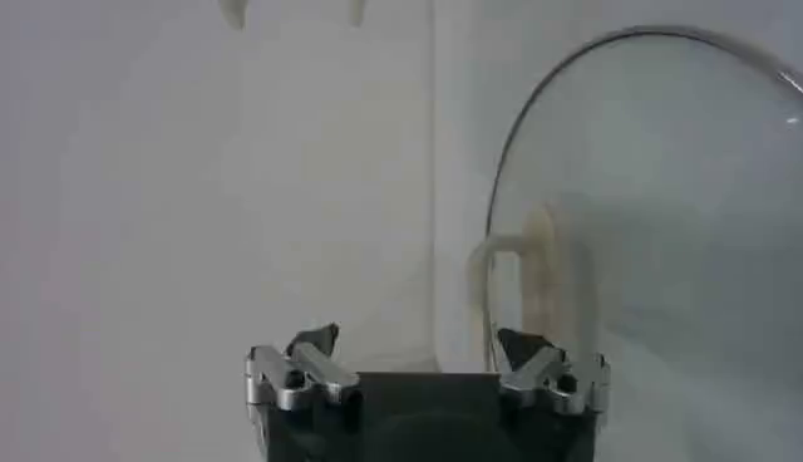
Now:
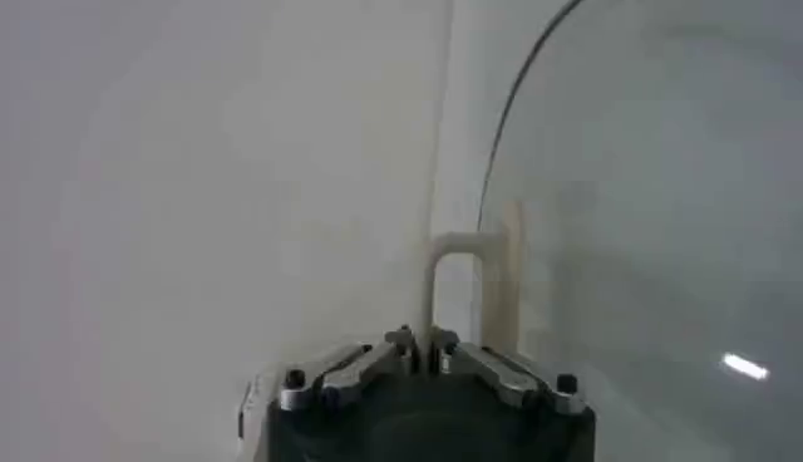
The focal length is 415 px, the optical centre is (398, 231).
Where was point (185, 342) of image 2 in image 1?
[204, 380]
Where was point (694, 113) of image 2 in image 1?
[661, 107]
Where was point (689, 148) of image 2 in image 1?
[661, 136]
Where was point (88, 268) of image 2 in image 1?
[105, 316]
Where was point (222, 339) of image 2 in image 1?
[241, 374]
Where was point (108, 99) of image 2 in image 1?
[117, 153]
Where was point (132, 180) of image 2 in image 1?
[144, 226]
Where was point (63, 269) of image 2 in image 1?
[81, 320]
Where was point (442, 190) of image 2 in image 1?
[440, 206]
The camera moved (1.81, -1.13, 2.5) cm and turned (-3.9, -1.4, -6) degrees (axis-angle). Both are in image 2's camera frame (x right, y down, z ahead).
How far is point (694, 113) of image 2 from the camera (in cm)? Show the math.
In image 1: (661, 107)
Lens distortion: small
Without the rotation = (661, 107) rotated by (3.9, 1.4, 6) degrees = (695, 103)
Shift in y = 103 - 113 = -10 px
Pixels from centre = 103 - 231 = -128 px
Depth = (focal length * move down - pixels from centre * move ahead) / shift = (415 * (-1.13) - (-128) * 2.5) / (-10) = (-468.95 - (-320)) / (-10) = -148.95 / (-10) = 14.9 cm
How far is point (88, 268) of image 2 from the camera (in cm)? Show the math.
In image 1: (105, 316)
Lens distortion: small
Without the rotation = (105, 316) rotated by (3.9, 1.4, 6) degrees = (117, 256)
Shift in x = 117 - 88 = 29 px
Pixels from centre = 117 - 398 = -281 px
Depth = (focal length * move right - pixels from centre * move ahead) / shift = (415 * 1.81 - (-281) * 2.5) / 29 = (751.15 - (-702.5)) / 29 = 1453.65 / 29 = 50.1 cm
